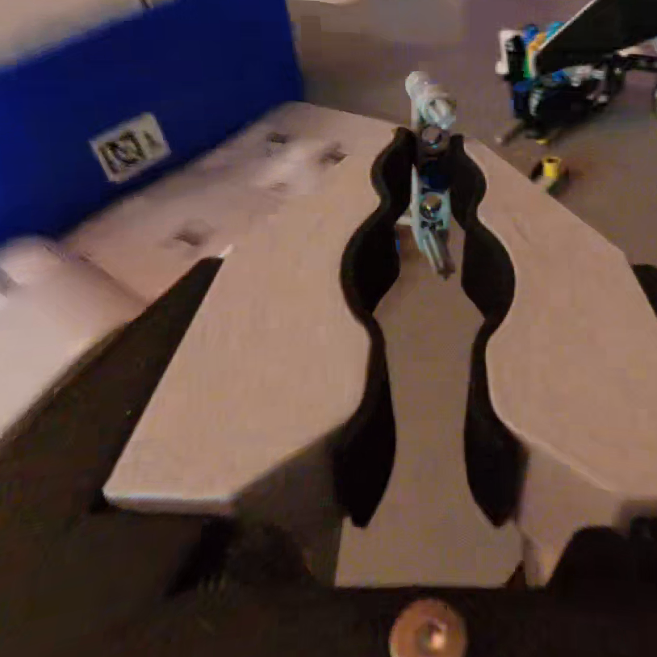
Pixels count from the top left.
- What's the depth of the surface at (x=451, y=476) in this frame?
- 222 mm
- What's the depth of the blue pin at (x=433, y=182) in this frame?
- 133 mm
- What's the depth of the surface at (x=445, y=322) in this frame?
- 269 mm
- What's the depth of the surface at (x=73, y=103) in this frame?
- 374 mm
